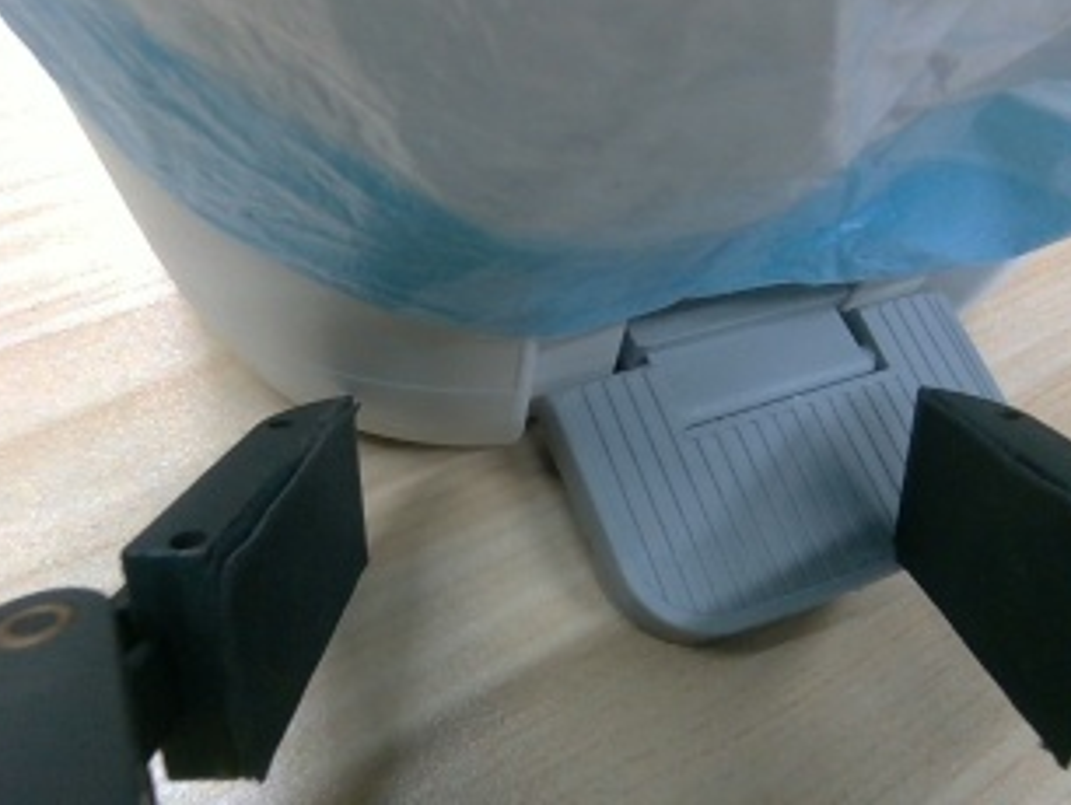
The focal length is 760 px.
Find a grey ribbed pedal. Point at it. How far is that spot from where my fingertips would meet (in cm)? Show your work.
Where the fingertips would meet: at (639, 436), depth ~ 11.4 cm
Grey ribbed pedal: at (729, 449), depth ~ 11.0 cm
Forward = object depth - fingertip depth = 11.0 - 11.4 = -0.4 cm
Right of the fingertips ~ 1.3 cm
Down from the fingertips ~ 0.2 cm
Distance = sqrt(forward**2 + right**2 + down**2) = sqrt((-0.4)**2 + 1.3**2 + 0.2**2) = 1.4 cm
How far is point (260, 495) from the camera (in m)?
0.069
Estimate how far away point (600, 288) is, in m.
0.083
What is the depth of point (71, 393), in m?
0.118
